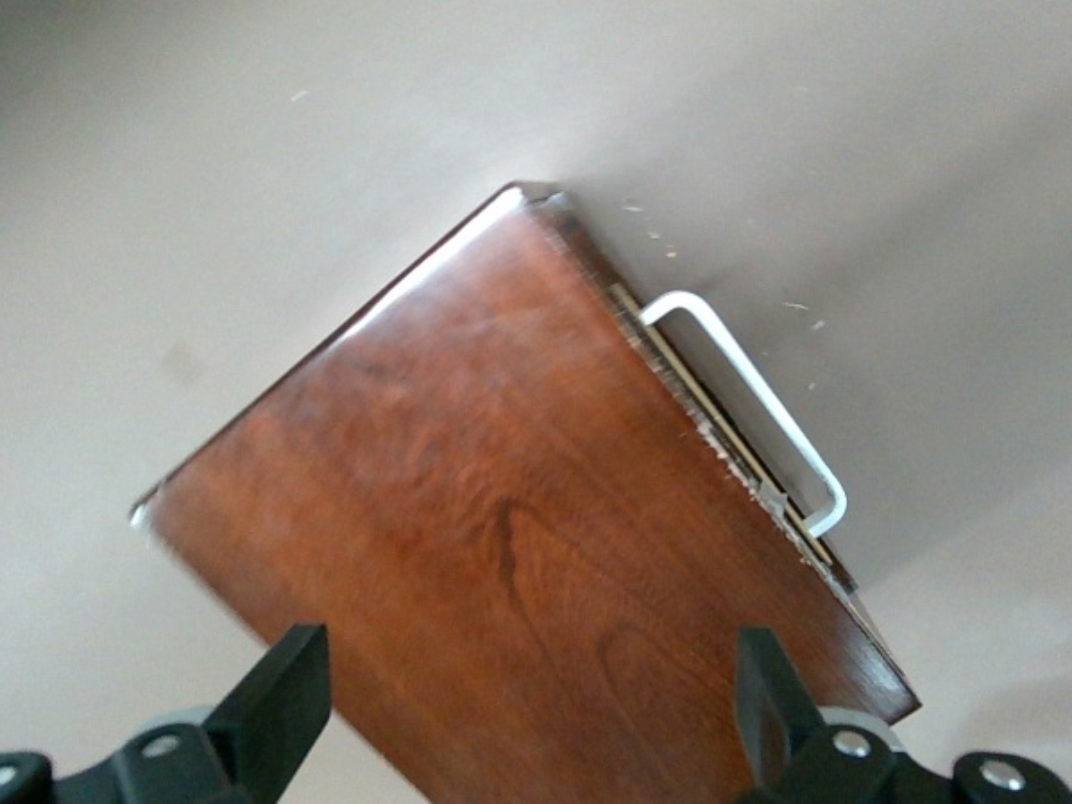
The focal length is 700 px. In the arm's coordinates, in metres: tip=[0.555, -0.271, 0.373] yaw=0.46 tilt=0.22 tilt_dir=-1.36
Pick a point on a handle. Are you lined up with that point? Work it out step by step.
Handle: pixel (829, 516)
Where the gripper would land: (574, 408)
Offset right in the picture ≈ 0.156 m
Offset up in the picture ≈ -0.107 m
Picture right, in the arm's axes = (cos(yaw), sin(yaw)) = (cos(0.46), sin(0.46)) = (0.896, 0.444)
Picture up, in the arm's axes = (-sin(yaw), cos(yaw)) = (-0.444, 0.896)
Move = offset right × picture right + offset up × picture up = 0.156 × (0.896, 0.444) + (-0.107) × (-0.444, 0.896) = (0.187, -0.027) m
New position = tip + move = (0.555, -0.271) + (0.187, -0.027) = (0.742, -0.298) m
Length of the move = √(0.187² + (-0.027)²) = 0.189 m
Lined up (within 0.02 m)? 0.189 ≥ 0.02, so no
